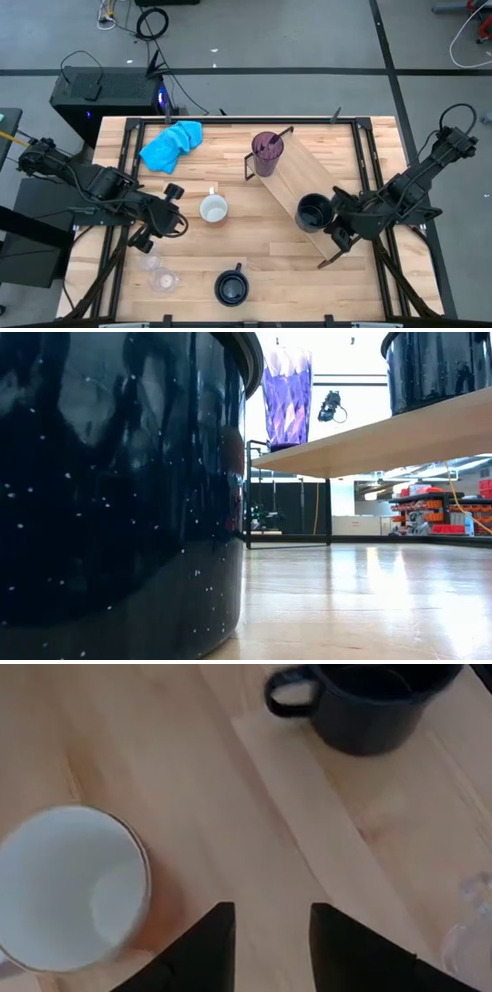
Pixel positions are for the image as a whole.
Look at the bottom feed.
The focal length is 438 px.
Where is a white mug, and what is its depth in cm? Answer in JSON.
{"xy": [65, 891], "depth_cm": 23.5}
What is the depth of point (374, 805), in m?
0.341
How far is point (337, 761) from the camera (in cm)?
35.2
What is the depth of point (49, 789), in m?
0.375
